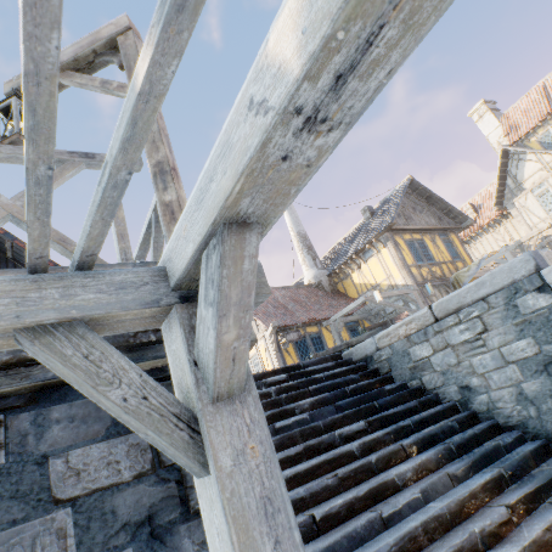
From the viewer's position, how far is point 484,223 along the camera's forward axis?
2682 centimetres

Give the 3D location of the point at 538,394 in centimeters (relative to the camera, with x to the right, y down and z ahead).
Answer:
(340, 153, 524)

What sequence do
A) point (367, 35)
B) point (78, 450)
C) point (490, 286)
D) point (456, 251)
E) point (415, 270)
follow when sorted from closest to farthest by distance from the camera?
1. point (367, 35)
2. point (78, 450)
3. point (490, 286)
4. point (415, 270)
5. point (456, 251)

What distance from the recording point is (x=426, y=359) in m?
6.59

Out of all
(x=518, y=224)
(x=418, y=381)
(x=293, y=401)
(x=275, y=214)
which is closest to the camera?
(x=275, y=214)

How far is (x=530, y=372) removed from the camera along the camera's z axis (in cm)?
528

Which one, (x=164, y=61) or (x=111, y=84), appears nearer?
(x=164, y=61)

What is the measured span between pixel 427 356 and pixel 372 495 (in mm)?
2925

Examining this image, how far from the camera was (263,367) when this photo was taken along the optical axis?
57.0 ft

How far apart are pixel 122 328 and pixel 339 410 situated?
4972 millimetres

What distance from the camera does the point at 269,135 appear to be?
100 centimetres

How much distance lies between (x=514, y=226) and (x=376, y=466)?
25841 mm

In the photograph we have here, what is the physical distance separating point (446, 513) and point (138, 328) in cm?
380

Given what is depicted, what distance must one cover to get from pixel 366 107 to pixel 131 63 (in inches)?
132

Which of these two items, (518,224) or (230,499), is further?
(518,224)

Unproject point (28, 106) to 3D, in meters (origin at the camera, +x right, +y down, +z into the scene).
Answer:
(-0.56, -0.38, 0.84)

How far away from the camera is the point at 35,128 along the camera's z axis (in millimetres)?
899

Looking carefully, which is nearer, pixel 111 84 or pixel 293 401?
pixel 111 84

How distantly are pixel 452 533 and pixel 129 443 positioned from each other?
10.9 ft

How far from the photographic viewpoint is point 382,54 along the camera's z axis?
2.89 ft

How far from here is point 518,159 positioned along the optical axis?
2386 cm

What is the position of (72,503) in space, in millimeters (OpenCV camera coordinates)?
(-956, 1064, 1842)

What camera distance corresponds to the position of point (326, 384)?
6.75 meters
